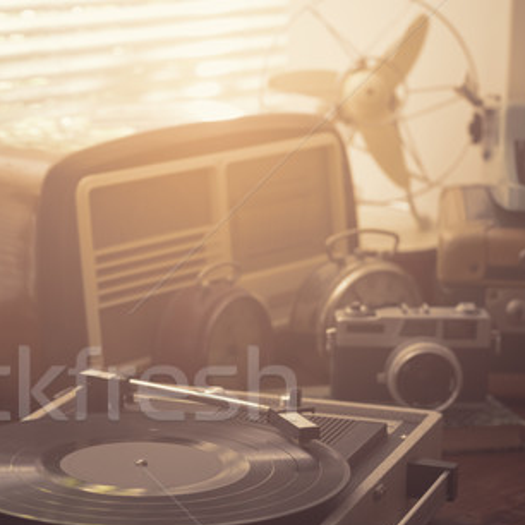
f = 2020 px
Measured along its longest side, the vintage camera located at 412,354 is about 0.13m.
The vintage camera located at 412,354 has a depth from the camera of 1.61m.
